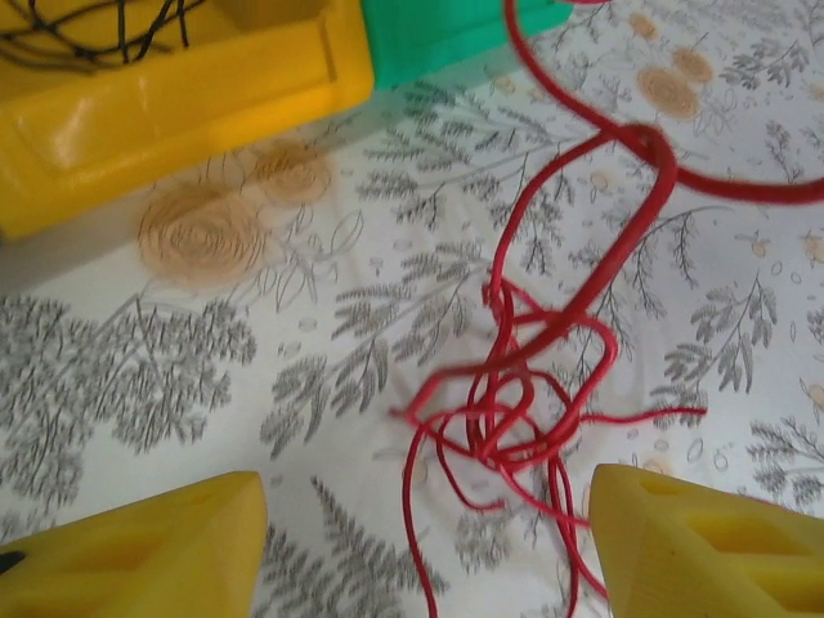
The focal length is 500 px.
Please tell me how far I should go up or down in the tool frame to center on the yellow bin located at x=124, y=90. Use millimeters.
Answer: 67 mm up
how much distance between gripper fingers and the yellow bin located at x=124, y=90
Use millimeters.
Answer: Approx. 125 mm
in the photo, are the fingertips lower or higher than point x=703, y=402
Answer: Lower
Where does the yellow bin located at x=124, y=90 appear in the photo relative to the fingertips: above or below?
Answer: Above
